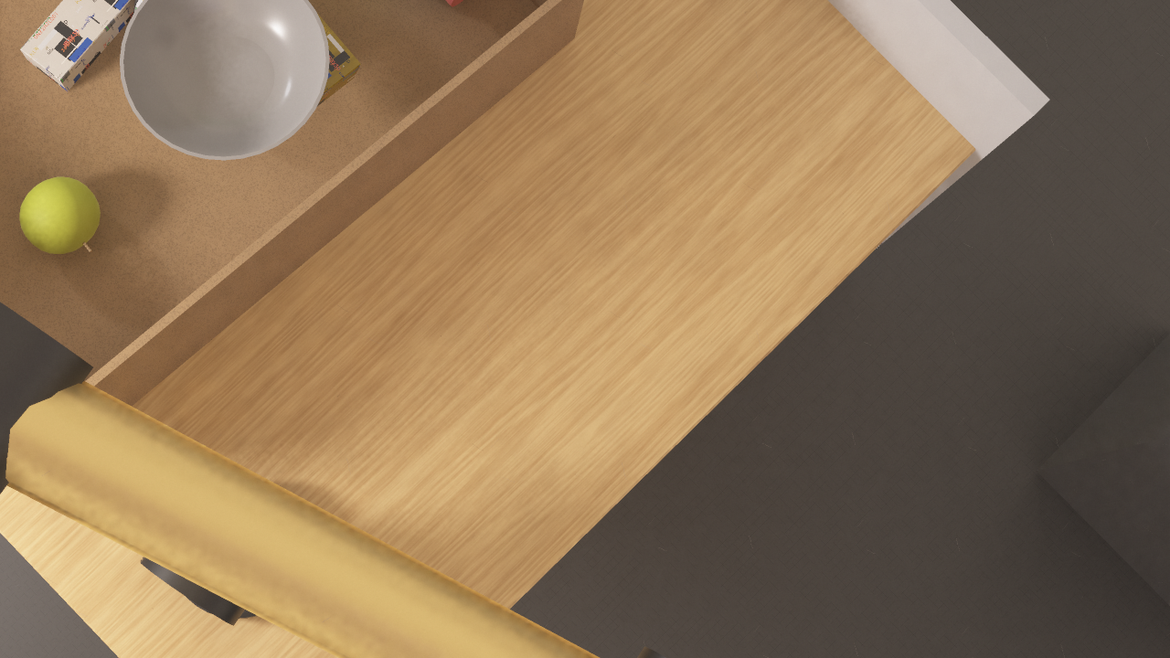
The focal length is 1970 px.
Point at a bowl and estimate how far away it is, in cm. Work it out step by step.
Location: (224, 72)
Edge pixels: (122, 79), (326, 79)
Span in the image = 326 - 122 = 204 px
Actual span ~ 16.3 cm
Depth = focal length * actual span / span in the image = 1970 * 16.3 / 204 = 157.4 cm
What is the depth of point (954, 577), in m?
2.375
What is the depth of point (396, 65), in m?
1.754
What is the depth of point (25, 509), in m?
1.672
